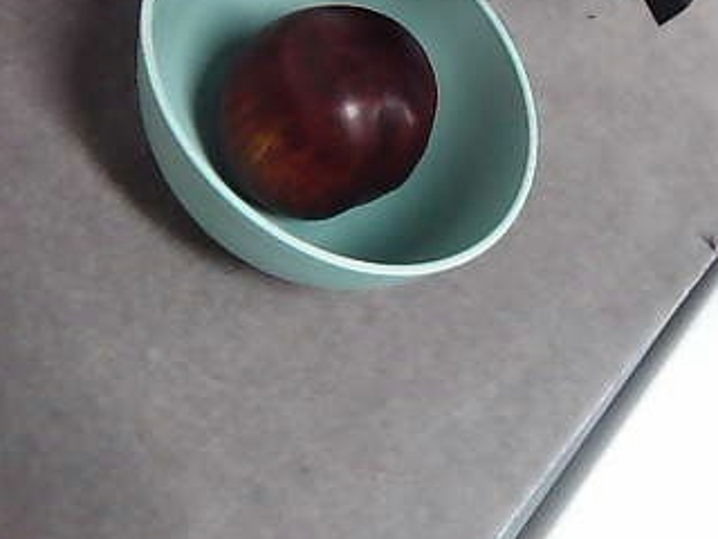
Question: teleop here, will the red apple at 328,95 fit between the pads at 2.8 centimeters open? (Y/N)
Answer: N.

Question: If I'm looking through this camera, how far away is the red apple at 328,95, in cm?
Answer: ~27.7 centimeters.

